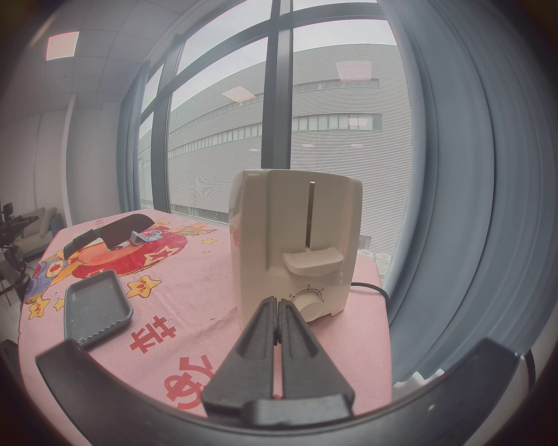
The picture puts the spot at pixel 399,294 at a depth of 40.1 cm.
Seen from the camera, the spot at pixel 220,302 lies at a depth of 17.9 cm.
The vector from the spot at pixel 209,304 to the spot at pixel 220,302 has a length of 1.5 cm.
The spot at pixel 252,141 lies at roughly 77.9 cm from the camera.
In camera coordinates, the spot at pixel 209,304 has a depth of 17.3 cm.
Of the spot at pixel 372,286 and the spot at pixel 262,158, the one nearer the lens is the spot at pixel 372,286.
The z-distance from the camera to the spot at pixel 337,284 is 14.5 cm.
